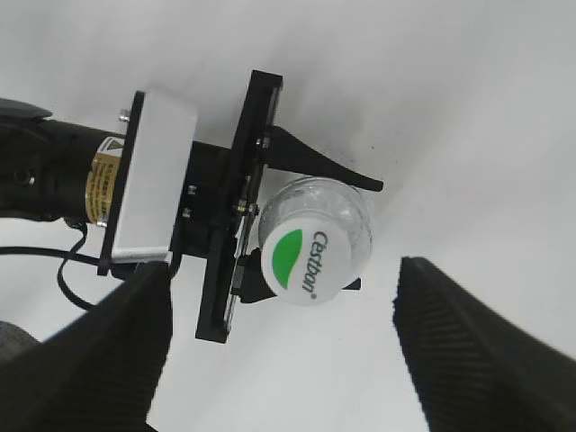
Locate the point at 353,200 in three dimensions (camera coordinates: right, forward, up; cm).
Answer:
(3.0, 21.0, 0.0)

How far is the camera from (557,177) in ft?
0.97

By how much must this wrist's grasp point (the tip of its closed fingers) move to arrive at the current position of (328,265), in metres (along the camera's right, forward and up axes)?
(0.014, 0.026, 0.003)

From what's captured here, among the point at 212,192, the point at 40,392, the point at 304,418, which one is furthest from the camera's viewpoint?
the point at 304,418

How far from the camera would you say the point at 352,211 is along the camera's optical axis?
0.20 m

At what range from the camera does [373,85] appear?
12.26 inches

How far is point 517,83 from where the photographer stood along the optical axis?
0.30 meters

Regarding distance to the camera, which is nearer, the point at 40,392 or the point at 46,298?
the point at 40,392

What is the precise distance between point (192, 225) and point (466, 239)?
0.630 feet

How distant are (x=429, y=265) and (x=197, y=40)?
26.9 centimetres

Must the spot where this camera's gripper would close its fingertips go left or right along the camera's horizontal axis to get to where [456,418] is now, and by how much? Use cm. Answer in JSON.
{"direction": "right", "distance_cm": 3.3}

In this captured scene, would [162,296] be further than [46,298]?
No

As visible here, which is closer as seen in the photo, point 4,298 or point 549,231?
point 549,231

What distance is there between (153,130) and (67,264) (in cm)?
22.8

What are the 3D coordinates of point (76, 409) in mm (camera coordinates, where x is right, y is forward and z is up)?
(-33, 70, -33)

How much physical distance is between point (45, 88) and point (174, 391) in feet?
0.83

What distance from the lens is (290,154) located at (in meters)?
0.24

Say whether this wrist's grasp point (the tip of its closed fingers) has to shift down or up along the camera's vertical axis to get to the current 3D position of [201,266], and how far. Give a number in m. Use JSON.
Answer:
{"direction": "down", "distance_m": 0.026}

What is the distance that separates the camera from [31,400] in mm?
63

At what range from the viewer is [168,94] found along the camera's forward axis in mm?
179

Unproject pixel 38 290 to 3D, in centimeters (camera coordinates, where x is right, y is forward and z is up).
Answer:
(-20.2, 35.7, -7.3)

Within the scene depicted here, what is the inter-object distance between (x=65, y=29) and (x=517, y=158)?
34.0 cm

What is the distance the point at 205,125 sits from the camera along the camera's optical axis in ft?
1.07

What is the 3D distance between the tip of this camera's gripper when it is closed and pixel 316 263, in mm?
28

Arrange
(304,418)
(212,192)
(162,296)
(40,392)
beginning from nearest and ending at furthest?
1. (40,392)
2. (162,296)
3. (212,192)
4. (304,418)

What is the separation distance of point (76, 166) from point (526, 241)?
285 mm

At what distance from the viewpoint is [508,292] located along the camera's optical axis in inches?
12.05
